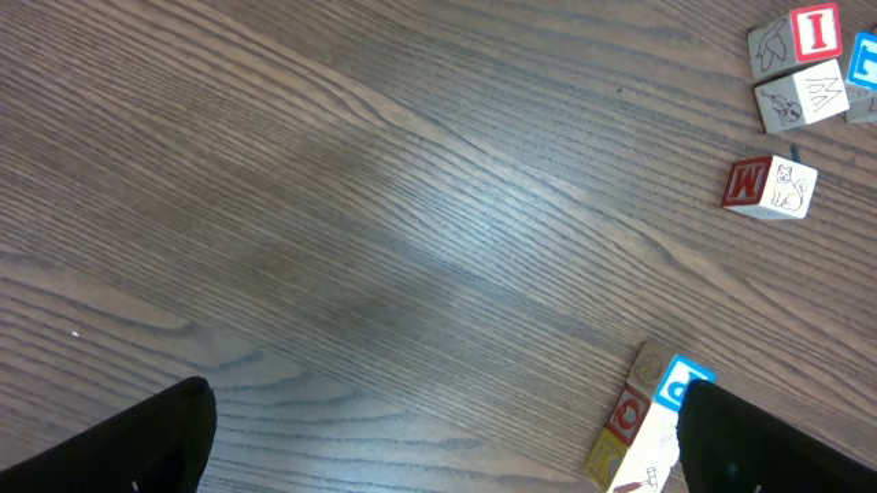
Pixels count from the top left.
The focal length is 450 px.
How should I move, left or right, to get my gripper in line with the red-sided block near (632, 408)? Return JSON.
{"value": "right"}
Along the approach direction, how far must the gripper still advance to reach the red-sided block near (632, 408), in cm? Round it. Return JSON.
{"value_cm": 12}
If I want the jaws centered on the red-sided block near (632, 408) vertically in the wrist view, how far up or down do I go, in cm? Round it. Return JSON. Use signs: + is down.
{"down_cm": 13}
